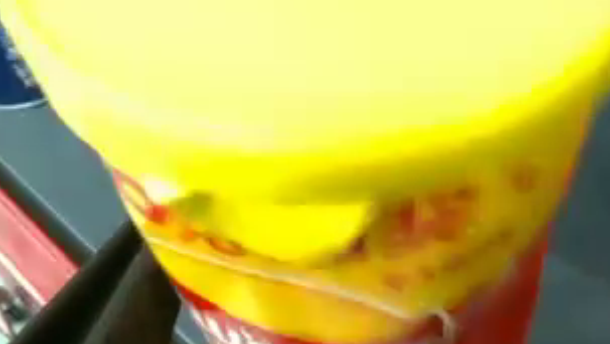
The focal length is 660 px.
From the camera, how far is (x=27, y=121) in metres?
0.394

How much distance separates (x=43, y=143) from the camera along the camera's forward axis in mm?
381

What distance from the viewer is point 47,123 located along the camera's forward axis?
390 mm

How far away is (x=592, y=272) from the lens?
0.906ft

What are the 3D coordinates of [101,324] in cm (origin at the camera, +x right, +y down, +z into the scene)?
(-2.7, 2.1, 9.1)

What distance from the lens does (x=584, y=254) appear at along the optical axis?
0.284m

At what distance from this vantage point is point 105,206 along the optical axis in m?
0.345

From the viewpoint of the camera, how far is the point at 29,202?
0.360m

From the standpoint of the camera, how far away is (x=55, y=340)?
0.090 m

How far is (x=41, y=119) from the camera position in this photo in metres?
0.394
